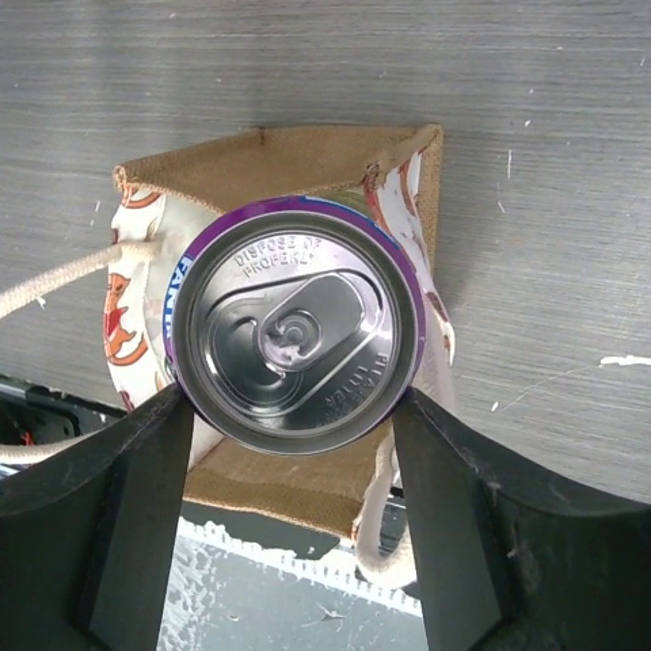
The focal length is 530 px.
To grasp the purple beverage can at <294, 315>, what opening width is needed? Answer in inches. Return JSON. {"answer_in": 2.4}
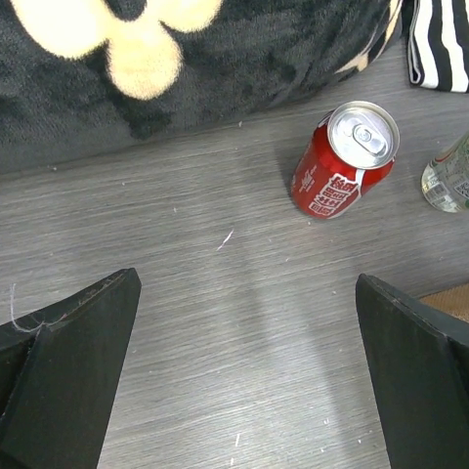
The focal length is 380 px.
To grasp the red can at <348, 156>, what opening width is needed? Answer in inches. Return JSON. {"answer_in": 2.3}
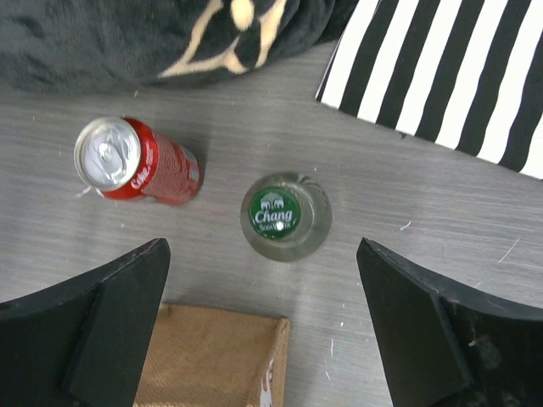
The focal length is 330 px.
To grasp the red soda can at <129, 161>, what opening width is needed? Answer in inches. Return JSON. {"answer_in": 2.3}
